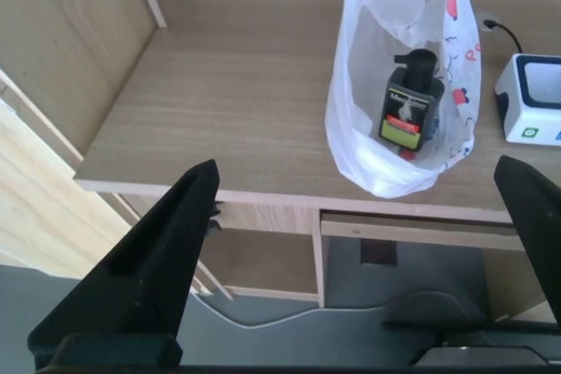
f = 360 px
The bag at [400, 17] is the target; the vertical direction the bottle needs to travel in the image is up.
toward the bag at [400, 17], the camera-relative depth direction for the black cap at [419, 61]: farther
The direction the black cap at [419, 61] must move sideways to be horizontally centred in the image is left.
